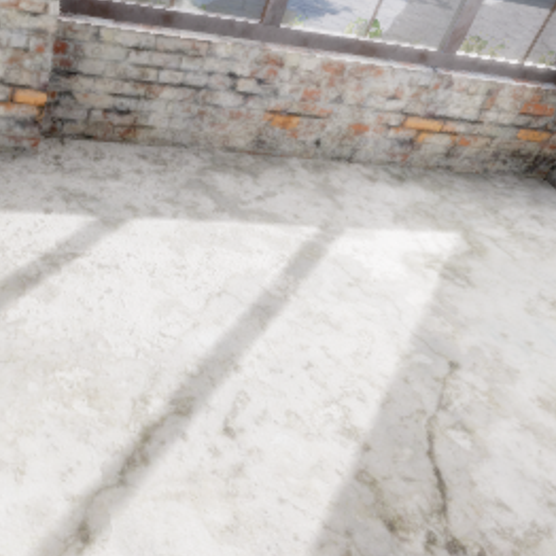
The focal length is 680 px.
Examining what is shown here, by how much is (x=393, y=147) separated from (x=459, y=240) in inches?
33.6

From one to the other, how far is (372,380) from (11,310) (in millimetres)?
1592

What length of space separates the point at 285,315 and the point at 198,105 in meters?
1.51

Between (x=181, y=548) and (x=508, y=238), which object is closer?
(x=181, y=548)

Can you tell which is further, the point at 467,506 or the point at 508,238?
the point at 508,238

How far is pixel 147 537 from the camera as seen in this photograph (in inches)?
85.0

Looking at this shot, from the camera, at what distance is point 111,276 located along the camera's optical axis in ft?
9.96

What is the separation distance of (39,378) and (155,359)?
492 millimetres

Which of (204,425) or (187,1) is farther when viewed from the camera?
(187,1)

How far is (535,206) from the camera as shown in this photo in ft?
17.0

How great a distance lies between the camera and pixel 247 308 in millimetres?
3206

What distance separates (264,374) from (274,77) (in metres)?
2.00

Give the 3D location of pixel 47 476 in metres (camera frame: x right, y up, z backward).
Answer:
(-0.77, -0.66, -2.18)

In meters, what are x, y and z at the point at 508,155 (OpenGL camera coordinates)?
(1.62, 0.91, -5.33)

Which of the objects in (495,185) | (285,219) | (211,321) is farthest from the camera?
(495,185)

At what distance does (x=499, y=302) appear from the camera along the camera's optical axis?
4007 millimetres

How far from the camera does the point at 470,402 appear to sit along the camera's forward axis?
3.25 metres

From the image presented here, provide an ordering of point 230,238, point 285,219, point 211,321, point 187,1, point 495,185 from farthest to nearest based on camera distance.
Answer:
point 187,1
point 495,185
point 285,219
point 230,238
point 211,321

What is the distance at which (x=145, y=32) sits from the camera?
3.58 meters

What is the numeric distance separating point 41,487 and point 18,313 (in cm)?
81

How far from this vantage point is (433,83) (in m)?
4.60

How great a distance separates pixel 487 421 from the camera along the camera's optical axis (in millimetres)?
3196

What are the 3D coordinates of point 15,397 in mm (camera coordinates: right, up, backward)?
(-958, -435, -2356)
